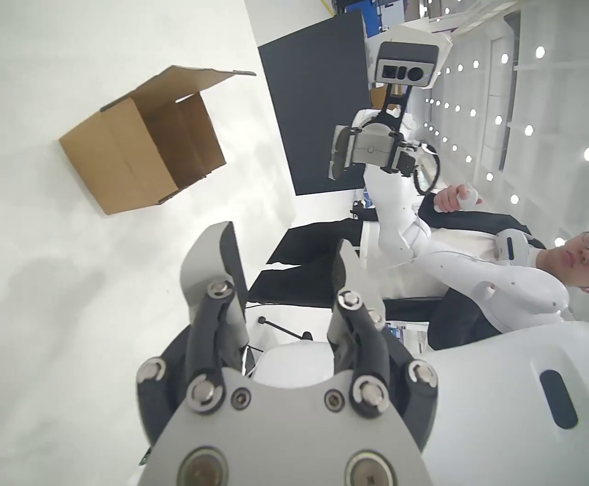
(1) What distance is the spot at pixel x=124, y=182 from the camera at?
Solution: 0.188 metres
(2) Tell me whether the carton at pixel x=137, y=152 is closer to the camera than the spot at pixel x=397, y=241.
Solution: Yes
(3) Which lies at the greater depth: the spot at pixel x=326, y=98 or the spot at pixel x=179, y=59?
Solution: The spot at pixel x=326, y=98
(4) Find which of the spot at pixel x=321, y=118 and the spot at pixel x=510, y=166 lies farther from the camera.
Solution: The spot at pixel x=510, y=166
(5) What is the depth value of the spot at pixel x=335, y=64?
Solution: 0.909 metres
(6) Please estimate how far the spot at pixel x=397, y=241 lies from the carton at pixel x=137, y=152.
Solution: 0.558 metres
